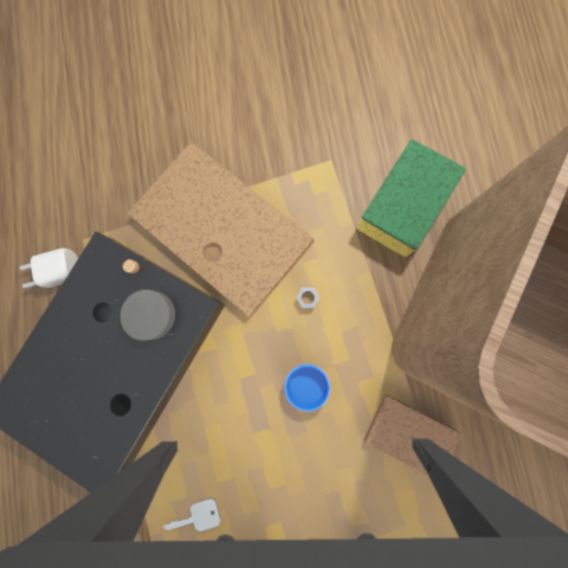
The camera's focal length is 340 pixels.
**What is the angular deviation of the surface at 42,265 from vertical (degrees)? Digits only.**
89

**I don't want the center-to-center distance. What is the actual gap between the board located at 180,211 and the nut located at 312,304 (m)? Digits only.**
0.021

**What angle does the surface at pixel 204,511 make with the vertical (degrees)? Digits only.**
89

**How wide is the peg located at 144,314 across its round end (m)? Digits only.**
0.044

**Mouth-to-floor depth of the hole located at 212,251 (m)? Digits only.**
0.006

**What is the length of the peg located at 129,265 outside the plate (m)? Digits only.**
0.007

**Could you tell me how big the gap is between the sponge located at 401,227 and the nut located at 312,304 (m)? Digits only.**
0.073

